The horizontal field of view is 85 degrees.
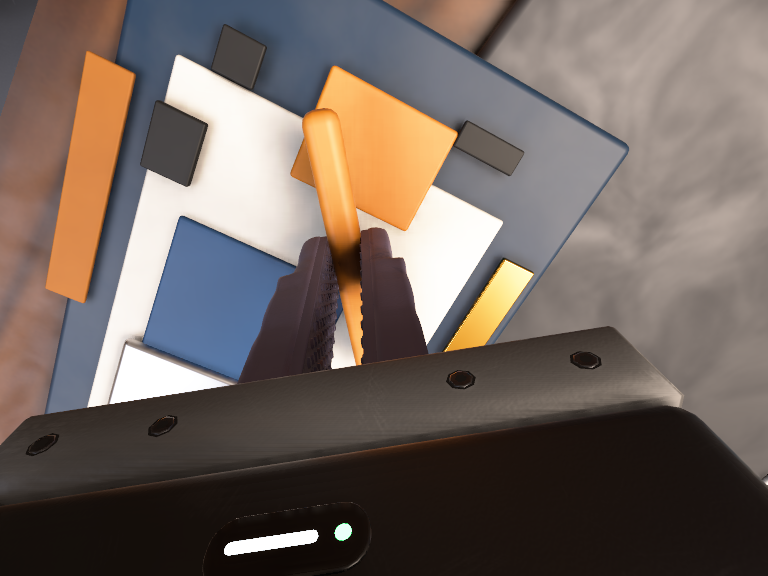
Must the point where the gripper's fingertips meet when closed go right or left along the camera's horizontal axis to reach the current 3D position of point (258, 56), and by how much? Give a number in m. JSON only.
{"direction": "left", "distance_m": 0.035}

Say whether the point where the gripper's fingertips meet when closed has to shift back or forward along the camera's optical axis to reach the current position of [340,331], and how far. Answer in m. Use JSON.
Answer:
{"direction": "forward", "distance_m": 0.039}

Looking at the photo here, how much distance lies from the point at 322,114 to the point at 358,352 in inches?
4.09

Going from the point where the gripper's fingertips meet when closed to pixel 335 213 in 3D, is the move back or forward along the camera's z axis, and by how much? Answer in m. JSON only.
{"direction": "back", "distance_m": 0.021}

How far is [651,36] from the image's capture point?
0.592ft

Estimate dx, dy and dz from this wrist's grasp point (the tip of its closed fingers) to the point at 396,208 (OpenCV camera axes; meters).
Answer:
(0.021, -0.024, 0.009)

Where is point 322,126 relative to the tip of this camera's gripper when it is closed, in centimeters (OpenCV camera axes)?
(-0.7, -4.4, -3.5)

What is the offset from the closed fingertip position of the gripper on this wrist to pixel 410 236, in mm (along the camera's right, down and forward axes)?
(28, -12, 17)

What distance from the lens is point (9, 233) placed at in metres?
0.22

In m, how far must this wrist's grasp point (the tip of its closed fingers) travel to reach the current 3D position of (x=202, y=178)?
0.08

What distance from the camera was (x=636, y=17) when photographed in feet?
0.58

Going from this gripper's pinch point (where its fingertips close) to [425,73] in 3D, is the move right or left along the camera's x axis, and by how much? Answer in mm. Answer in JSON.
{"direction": "right", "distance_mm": 33}

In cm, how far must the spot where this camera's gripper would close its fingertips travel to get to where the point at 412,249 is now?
3.6

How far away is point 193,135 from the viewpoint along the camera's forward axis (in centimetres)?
18.0

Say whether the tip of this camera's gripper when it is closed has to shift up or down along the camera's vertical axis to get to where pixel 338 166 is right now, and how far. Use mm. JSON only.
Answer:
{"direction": "up", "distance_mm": 32}

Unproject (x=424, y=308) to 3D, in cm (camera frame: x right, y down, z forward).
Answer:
(2.1, 1.1, 21.8)

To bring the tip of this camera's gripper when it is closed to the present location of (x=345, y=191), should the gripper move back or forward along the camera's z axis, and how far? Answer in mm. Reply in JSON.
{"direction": "back", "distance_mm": 24}

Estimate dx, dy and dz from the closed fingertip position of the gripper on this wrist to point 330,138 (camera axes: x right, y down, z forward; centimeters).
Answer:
(-0.4, -4.1, -3.3)
